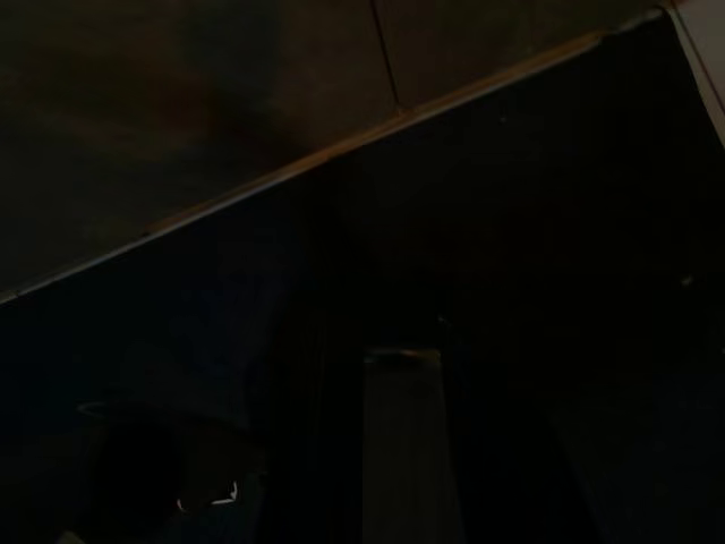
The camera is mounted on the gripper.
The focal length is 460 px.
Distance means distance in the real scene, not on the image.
The Euclidean distance from the spot at pixel column 489, row 215 to the spot at pixel column 407, row 65 measures two hundred twenty-seven millimetres.
The Euclidean distance from the spot at pixel column 709, row 470 to the spot at pixel column 555, row 75 measures five hundred eleven millimetres.
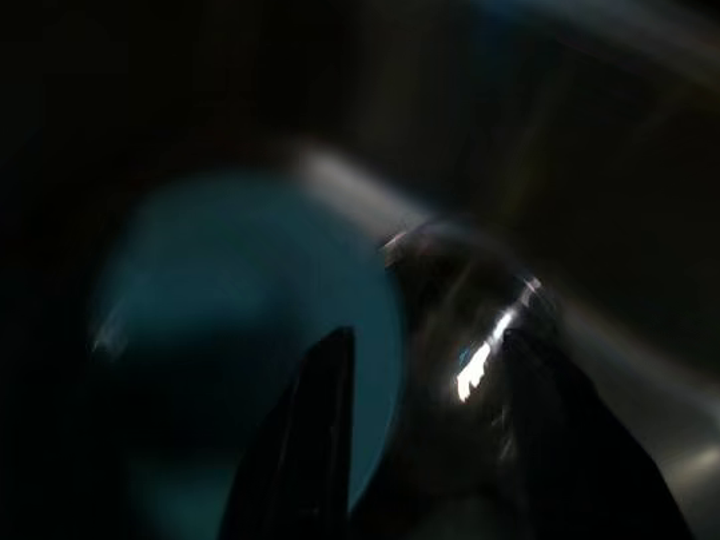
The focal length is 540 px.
The Euclidean distance from the spot at pixel column 118, row 301 to the spot at pixel column 579, row 322 measures two hundred seventy-five millimetres.
The Euclidean distance from the spot at pixel column 257, row 329 to the spot at pixel column 351, row 19 measures one hundred eighty-seven millimetres.
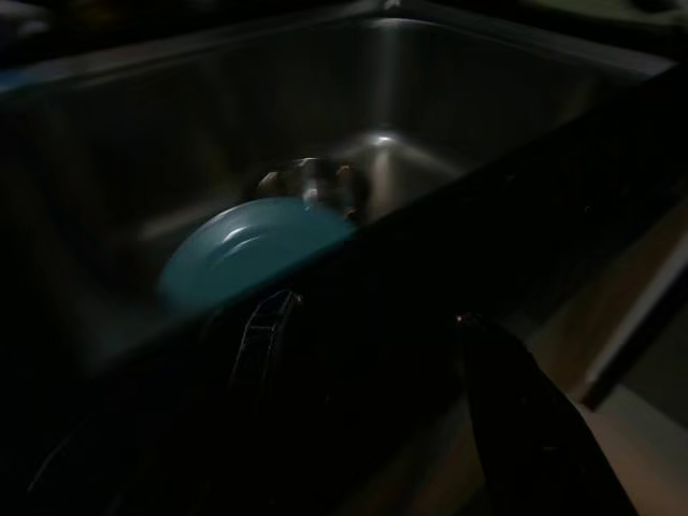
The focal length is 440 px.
The Euclidean distance from the spot at pixel column 262, row 258 to the spot at pixel column 90, row 233 measures one hundred eighty-eight millimetres.
The Euclidean distance from the spot at pixel column 116, row 501 to the spot at pixel column 307, row 46 measures five hundred forty-nine millimetres.
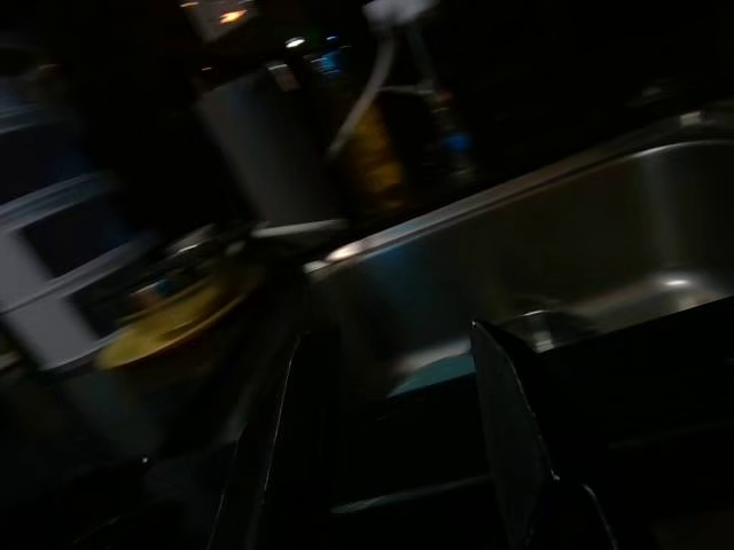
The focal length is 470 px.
The Euclidean distance from the spot at pixel column 505, row 503 to the spot at pixel column 69, row 196 measures six hundred seventy-three millimetres.
The Euclidean distance from the spot at pixel column 522, row 193 to the spot at pixel column 665, row 209 measures one hundred fifty-eight millimetres.
